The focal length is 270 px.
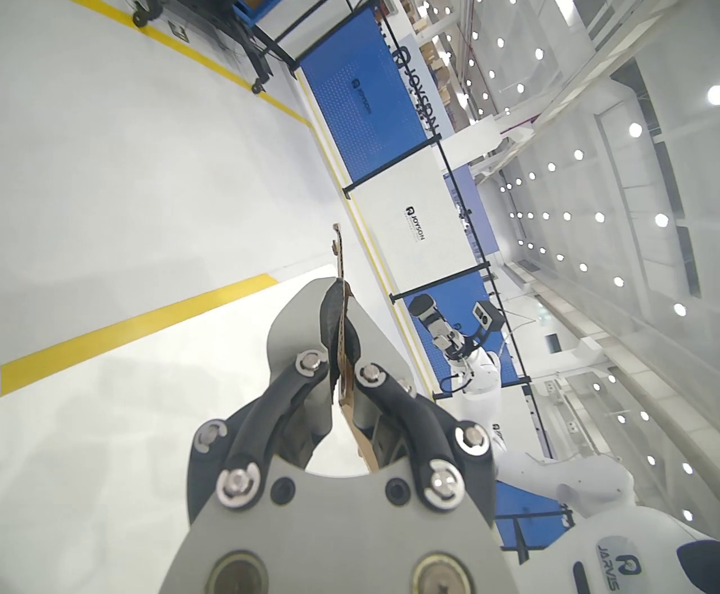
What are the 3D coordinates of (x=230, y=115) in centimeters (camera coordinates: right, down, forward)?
(-75.0, -123.8, 173.0)

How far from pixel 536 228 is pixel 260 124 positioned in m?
6.425

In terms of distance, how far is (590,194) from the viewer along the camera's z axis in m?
4.436

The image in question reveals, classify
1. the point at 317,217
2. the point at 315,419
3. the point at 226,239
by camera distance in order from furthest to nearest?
1. the point at 317,217
2. the point at 226,239
3. the point at 315,419

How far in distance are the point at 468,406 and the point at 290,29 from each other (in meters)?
3.280

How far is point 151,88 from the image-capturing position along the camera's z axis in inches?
47.48

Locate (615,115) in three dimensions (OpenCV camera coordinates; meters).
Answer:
(4.065, -2.792, 3.601)

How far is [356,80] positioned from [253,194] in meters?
2.296

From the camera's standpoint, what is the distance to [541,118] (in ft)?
14.203

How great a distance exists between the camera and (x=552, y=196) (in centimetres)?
540.2

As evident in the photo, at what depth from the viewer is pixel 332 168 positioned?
3.165 m

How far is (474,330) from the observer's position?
3.109 m

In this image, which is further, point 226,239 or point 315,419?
point 226,239

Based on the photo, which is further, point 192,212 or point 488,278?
point 488,278

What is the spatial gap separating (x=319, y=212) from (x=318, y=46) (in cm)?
219.9

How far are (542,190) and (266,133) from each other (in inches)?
241.77

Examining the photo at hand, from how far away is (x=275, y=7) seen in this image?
226.2cm

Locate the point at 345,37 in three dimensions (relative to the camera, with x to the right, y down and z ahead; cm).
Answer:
(1.3, -291.1, 281.1)

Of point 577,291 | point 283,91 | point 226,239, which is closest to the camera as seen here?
point 226,239

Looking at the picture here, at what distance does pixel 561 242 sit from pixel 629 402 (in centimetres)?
325.8

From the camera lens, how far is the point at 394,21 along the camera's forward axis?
2.752 meters

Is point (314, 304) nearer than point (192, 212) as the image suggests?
Yes

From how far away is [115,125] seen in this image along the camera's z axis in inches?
39.19
